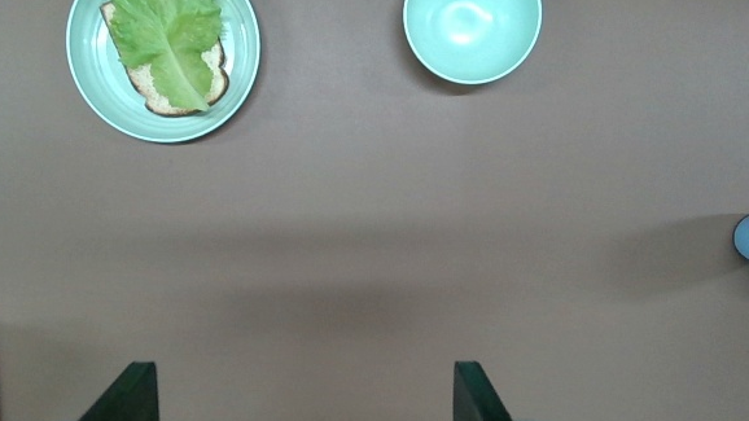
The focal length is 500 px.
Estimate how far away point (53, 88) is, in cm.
54.4
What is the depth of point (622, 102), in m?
0.554
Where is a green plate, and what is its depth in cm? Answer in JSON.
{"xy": [99, 74], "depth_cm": 53.0}
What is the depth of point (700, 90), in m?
0.553
